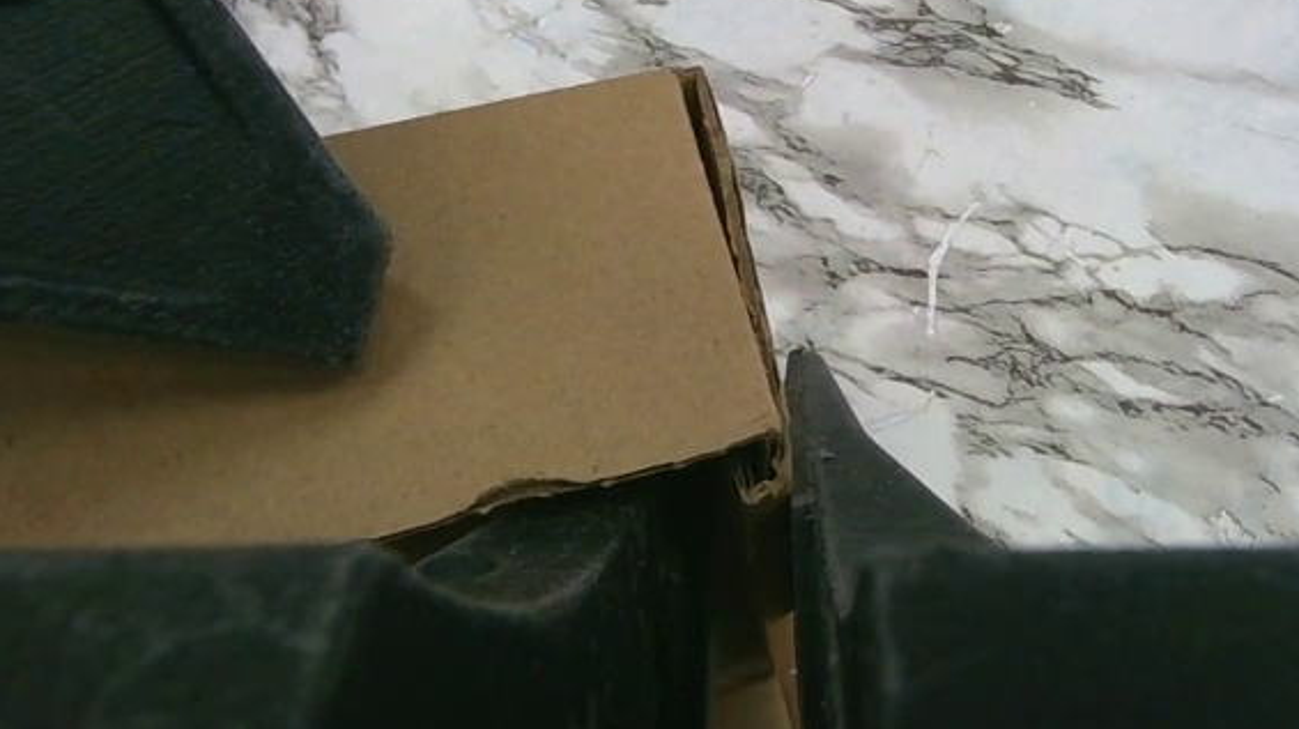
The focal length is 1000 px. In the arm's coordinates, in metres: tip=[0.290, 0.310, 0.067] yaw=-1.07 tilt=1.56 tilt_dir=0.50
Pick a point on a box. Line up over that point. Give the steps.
Box: at (564, 369)
Where the gripper would land: (753, 523)
Offset right in the image ≈ -0.018 m
Offset up in the image ≈ -0.030 m, after correcting for the viewing angle (in raw pixels, the point is above the landing spot)
Image right, in the arm's axes = (cos(yaw), sin(yaw)) = (cos(-1.07), sin(-1.07)) = (0.480, -0.877)
Image up, in the arm's axes = (-sin(yaw), cos(yaw)) = (0.877, 0.480)
Move = offset right * image right + offset up * image up = -0.018 * (0.480, -0.877) + (-0.030) * (0.877, 0.480) = (-0.035, 0.001) m
Target = tip + move = (0.290, 0.310) + (-0.035, 0.001) = (0.255, 0.311) m
Distance to move = sqrt((-0.035)^2 + 0.001^2) = 0.035 m
Lined up already (within 0.02 m)? 0.035 >= 0.02, so no
